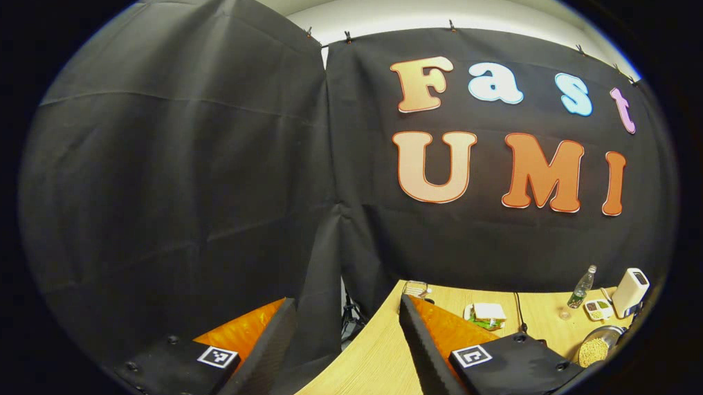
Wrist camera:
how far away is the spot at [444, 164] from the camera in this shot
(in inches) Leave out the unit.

31.2

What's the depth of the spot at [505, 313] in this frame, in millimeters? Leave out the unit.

521

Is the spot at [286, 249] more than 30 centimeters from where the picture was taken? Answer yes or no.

Yes

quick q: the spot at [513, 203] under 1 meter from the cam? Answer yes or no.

Yes

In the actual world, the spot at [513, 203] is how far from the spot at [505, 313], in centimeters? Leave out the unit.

44.6

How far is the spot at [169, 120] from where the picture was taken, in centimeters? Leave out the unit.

33.1

